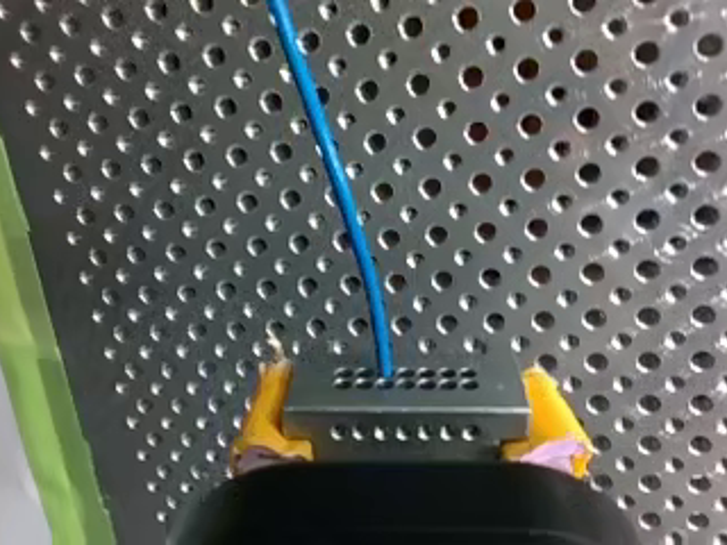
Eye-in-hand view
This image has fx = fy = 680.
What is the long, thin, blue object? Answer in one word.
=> Cable
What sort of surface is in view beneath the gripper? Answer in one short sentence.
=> It is a shiny metal surface covered in rows of round holes.
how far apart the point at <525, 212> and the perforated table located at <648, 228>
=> 0.046 m
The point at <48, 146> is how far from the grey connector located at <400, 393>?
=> 0.260 m
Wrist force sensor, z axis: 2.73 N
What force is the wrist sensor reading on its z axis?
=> 2.73 N
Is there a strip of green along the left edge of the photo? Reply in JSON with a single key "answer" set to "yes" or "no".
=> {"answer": "yes"}
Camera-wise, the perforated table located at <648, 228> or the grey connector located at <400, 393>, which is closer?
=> the grey connector
